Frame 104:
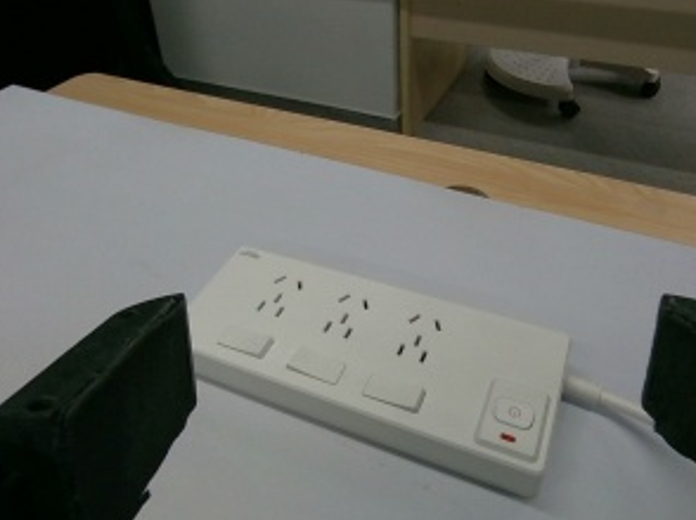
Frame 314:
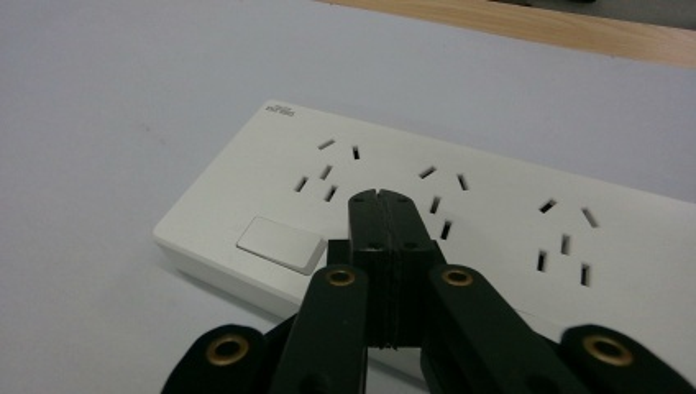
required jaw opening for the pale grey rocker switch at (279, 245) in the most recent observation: 12mm
